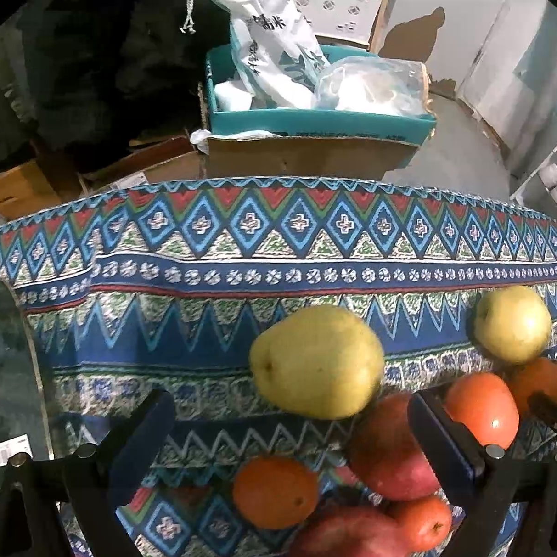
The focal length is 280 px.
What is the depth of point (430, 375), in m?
0.20
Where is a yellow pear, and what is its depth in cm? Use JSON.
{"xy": [318, 363], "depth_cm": 12.5}
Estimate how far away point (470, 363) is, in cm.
20.7
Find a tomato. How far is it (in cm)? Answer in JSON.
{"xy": [425, 518], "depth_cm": 12.4}
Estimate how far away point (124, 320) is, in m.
0.15
